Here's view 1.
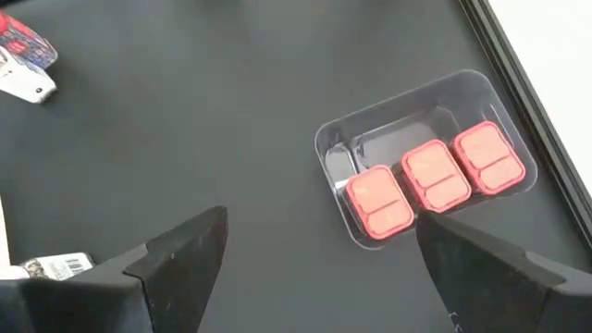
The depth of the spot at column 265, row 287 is 36.9 centimeters.
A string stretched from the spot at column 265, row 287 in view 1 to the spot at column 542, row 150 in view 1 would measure 37.7 centimeters.
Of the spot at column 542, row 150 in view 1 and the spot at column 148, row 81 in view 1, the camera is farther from the spot at column 148, row 81 in view 1.
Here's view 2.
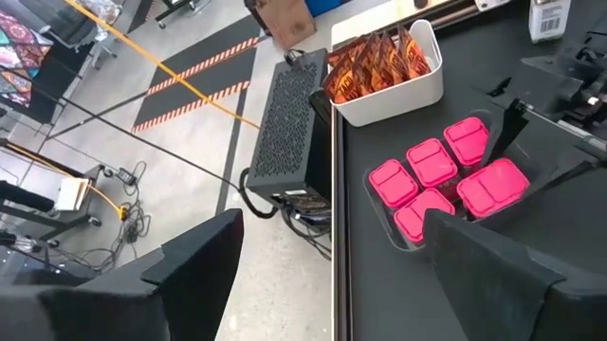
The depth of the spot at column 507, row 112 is 32.7 centimeters.
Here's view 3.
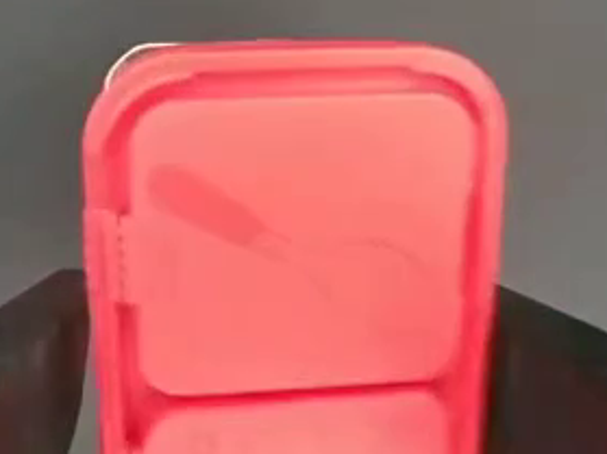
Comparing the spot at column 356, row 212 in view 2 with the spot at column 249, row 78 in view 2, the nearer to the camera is the spot at column 356, row 212 in view 2.
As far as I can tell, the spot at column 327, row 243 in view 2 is 133.3 centimeters from the camera.
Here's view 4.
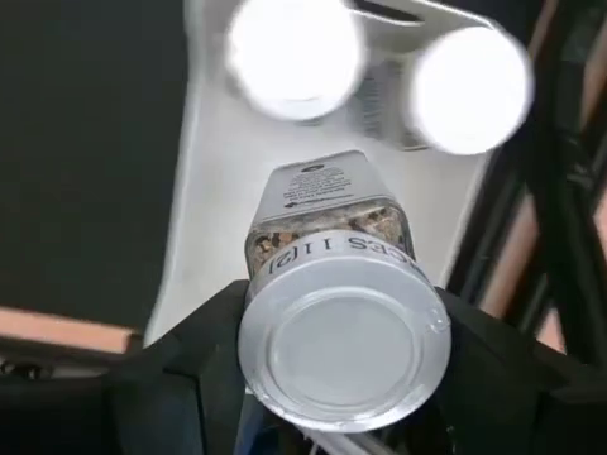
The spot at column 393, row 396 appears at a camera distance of 8.7 centimeters.
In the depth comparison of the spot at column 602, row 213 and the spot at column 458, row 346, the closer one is the spot at column 458, row 346.
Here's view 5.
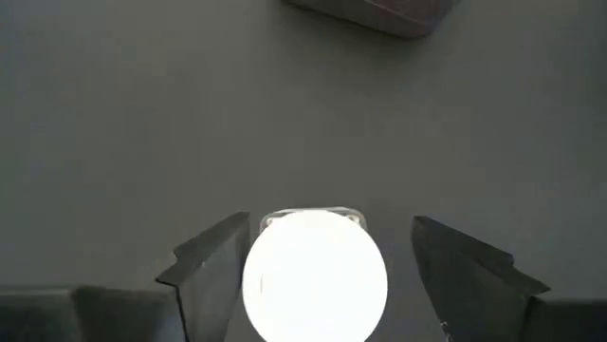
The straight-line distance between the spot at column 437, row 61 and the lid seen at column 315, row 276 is 17.9 centimeters.
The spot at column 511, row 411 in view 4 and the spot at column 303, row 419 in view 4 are 4.2 centimeters apart.
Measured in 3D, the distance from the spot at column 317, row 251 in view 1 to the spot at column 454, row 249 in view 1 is 29.7 centimeters.
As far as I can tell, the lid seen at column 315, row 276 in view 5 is 9.6 centimeters from the camera.
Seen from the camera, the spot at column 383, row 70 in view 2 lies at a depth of 51.4 centimeters.
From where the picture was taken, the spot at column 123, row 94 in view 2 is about 366.8 centimeters away.
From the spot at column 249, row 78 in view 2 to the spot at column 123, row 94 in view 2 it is 211.5 centimeters.
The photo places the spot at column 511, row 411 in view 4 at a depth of 6.6 centimeters.
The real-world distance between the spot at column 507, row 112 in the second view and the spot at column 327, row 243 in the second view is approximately 107.9 centimeters.
